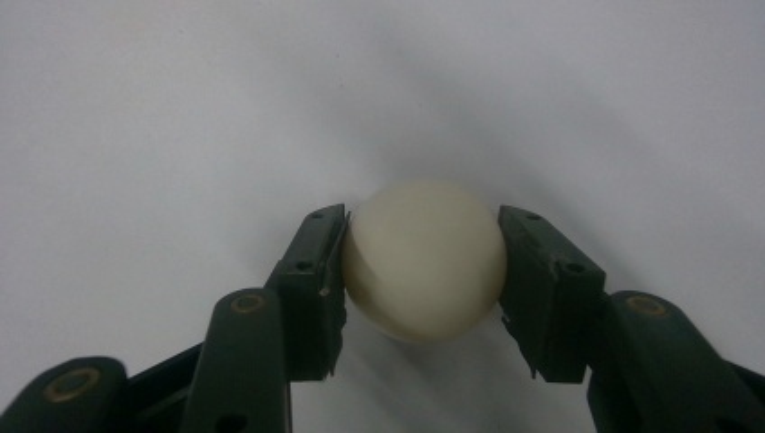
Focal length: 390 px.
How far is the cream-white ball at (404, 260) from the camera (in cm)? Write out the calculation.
Actual size ≈ 3.8 cm
Edge pixels: (343, 260), (506, 260)
Apparent size = 506 - 343 = 163 px
Depth = focal length * actual size / apparent size = 390 * 3.8 / 163 = 9.1 cm
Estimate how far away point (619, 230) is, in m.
0.123
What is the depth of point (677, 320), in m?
0.066
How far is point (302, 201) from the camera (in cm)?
12.2
